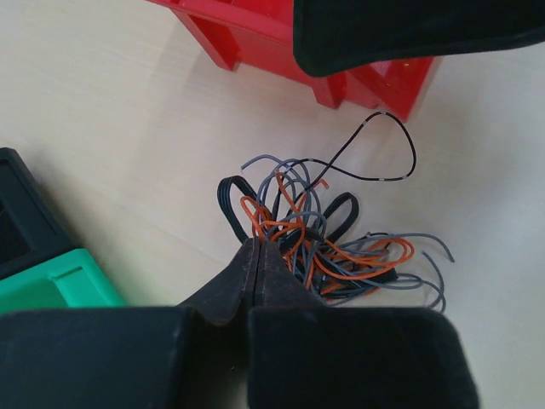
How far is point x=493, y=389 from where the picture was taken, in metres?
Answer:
0.195
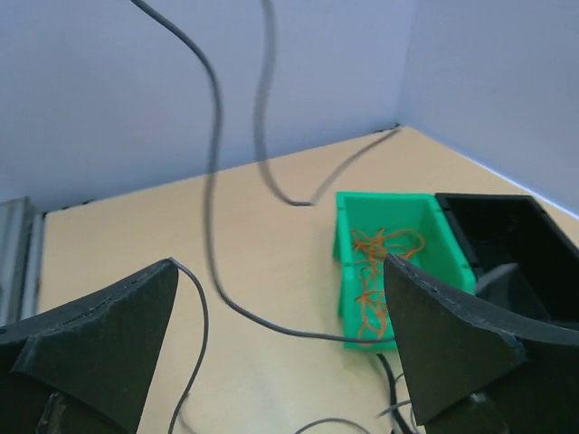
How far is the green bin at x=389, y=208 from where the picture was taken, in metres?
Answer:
0.437
